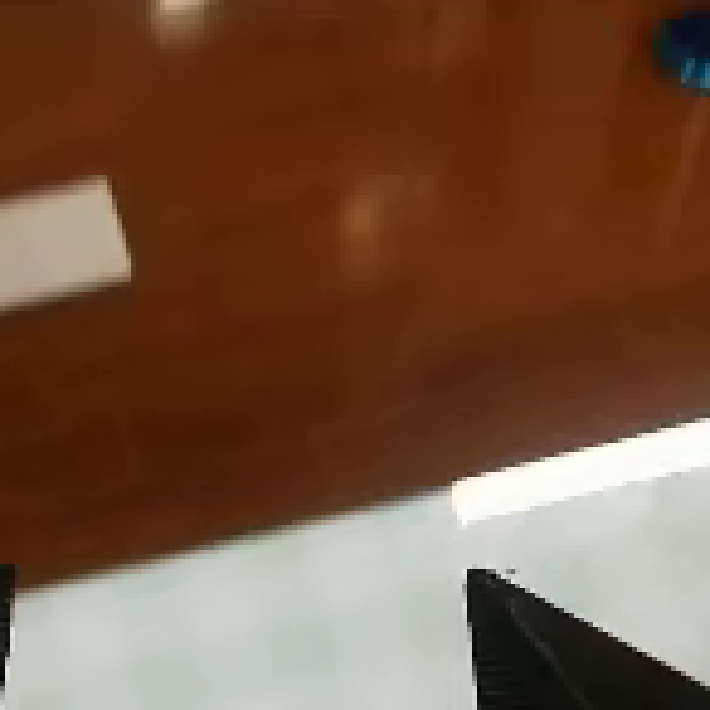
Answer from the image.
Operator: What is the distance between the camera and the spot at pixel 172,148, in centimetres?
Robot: The camera is 92.5 cm from the spot at pixel 172,148.
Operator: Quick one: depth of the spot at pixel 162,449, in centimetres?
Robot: Estimated at 73.4 cm.
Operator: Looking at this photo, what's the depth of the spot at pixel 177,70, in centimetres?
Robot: The spot at pixel 177,70 sits about 99.0 cm away.
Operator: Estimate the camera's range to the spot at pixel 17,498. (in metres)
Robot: Around 0.708 m.
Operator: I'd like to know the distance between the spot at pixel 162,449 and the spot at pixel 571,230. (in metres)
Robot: Straight line: 0.339 m.
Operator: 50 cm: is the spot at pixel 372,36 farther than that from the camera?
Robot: Yes
